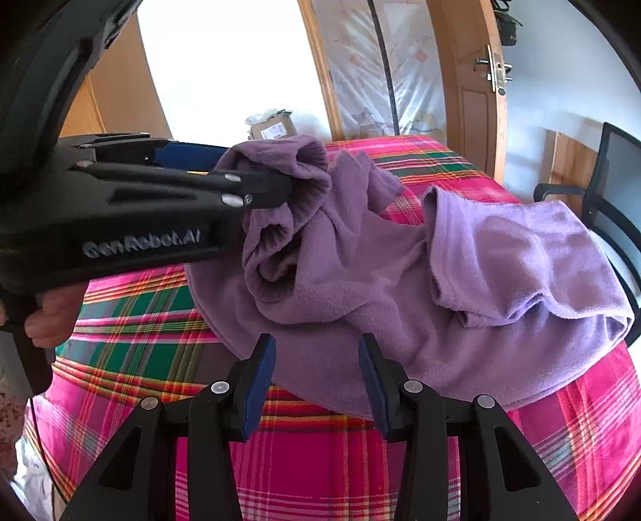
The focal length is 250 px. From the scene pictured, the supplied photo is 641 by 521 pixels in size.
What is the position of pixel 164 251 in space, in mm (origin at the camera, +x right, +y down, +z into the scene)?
(-47, -7, 64)

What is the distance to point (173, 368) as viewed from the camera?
0.171m

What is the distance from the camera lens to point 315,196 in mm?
148

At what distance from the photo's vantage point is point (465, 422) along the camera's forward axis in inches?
2.40

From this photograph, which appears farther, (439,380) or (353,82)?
(353,82)

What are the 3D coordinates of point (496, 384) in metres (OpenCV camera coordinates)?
(0.097, 0.059, 0.101)

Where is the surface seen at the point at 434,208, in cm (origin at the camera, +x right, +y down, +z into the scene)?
(8.8, -5.1, 17.1)

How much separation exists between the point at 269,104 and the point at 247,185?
1.381m

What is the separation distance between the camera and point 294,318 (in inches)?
5.83

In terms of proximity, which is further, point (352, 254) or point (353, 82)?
point (353, 82)

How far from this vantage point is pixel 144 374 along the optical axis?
6.68 inches

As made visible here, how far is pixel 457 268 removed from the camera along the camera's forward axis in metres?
0.147

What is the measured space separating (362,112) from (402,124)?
0.293 m

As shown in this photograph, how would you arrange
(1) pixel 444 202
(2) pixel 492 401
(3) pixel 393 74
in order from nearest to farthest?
(2) pixel 492 401
(1) pixel 444 202
(3) pixel 393 74

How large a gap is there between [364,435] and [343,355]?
49mm

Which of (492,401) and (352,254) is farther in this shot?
(352,254)

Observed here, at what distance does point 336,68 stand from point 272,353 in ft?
5.595

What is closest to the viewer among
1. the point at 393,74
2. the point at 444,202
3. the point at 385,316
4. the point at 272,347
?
the point at 272,347

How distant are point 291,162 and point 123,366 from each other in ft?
0.808

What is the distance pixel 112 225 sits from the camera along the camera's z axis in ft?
0.154

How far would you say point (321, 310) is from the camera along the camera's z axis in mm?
141

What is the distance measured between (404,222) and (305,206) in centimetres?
13.4

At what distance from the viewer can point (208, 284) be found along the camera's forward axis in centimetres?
18.3
